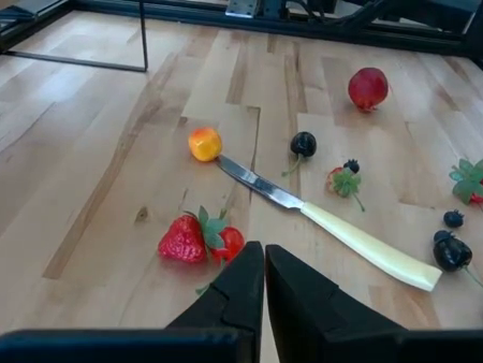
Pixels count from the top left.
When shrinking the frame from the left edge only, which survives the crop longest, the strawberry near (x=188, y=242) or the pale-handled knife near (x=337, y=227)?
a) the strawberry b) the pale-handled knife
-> b
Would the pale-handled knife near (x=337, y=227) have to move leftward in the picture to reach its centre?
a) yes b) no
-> a
